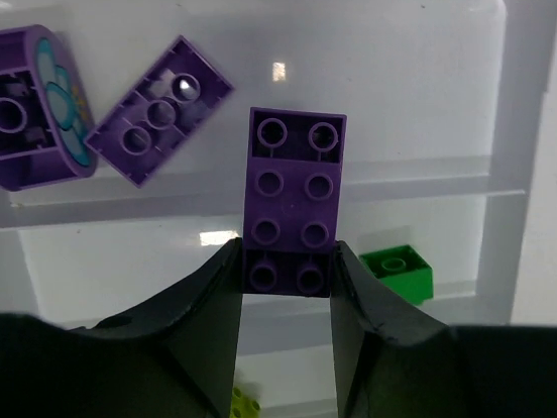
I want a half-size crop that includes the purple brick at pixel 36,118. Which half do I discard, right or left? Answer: right
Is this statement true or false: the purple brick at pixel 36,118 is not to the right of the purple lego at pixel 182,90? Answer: true
